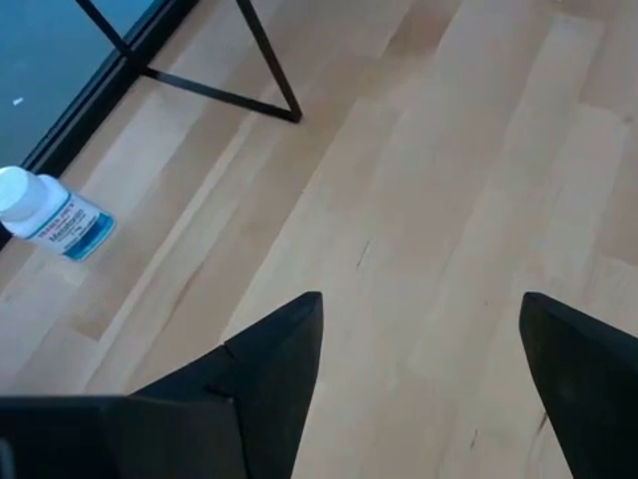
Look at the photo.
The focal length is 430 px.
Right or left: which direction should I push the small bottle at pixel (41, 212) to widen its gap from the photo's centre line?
Left
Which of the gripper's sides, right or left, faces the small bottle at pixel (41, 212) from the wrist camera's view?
Left
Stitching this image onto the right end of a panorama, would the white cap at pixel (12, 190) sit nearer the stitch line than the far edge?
Yes
